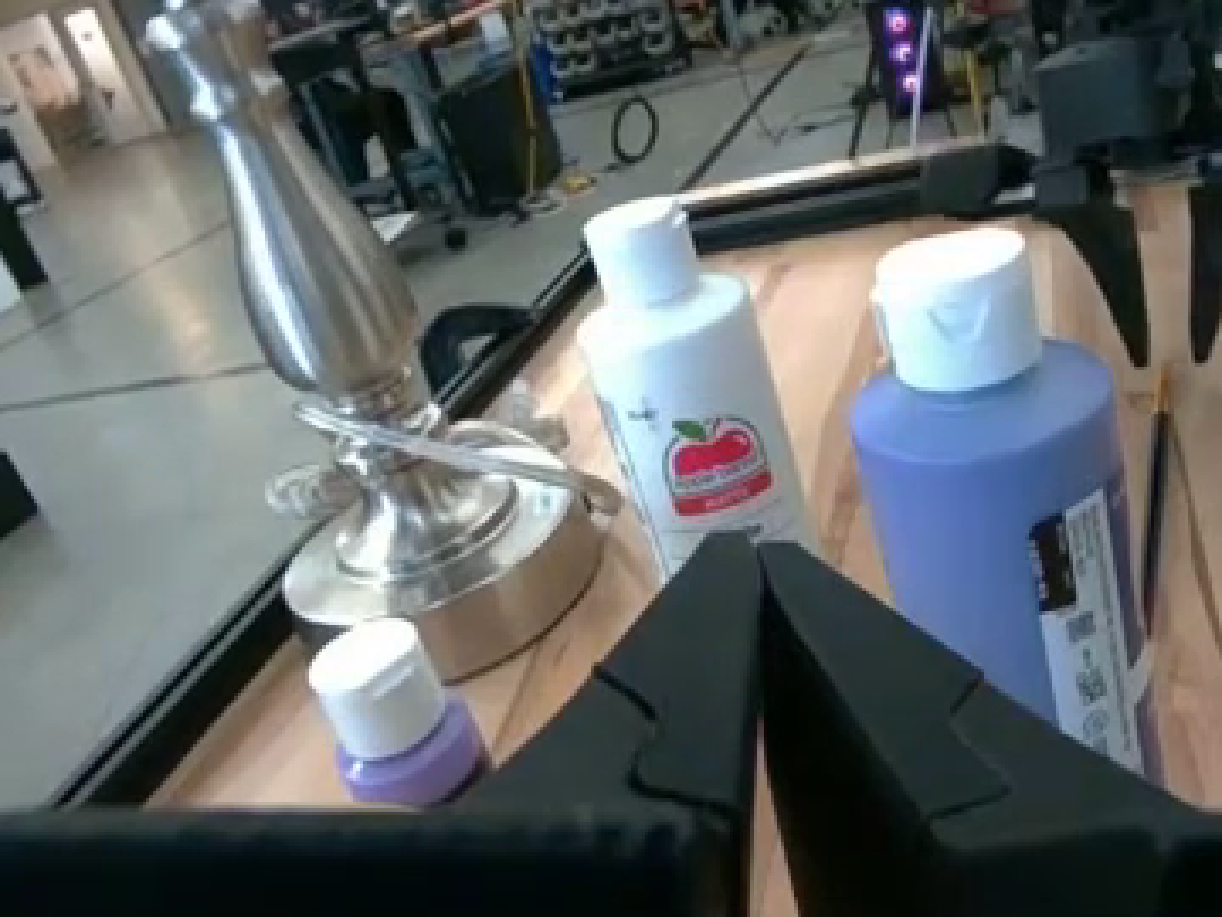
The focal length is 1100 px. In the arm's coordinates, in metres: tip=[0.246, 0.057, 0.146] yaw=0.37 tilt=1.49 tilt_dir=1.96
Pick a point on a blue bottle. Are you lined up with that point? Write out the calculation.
Blue bottle: at (1003, 497)
Where the gripper would land if lowered straight down: below the image
Error right in the image ≈ 0.041 m
Error up in the image ≈ 0.087 m
Image right, in the arm's axes = (cos(yaw), sin(yaw)) = (cos(0.37), sin(0.37)) = (0.932, 0.362)
Image up, in the arm's axes = (-sin(yaw), cos(yaw)) = (-0.362, 0.932)
Move = error right × image right + error up × image up = 0.041 × (0.932, 0.362) + 0.087 × (-0.362, 0.932) = (0.007, 0.096) m
Goal = tip + move = (0.246, 0.057) + (0.007, 0.096) = (0.253, 0.153) m
Distance to move = √(0.007² + 0.096²) = 0.096 m
Lined up (within 0.02 m)? 0.096 ≥ 0.02, so no
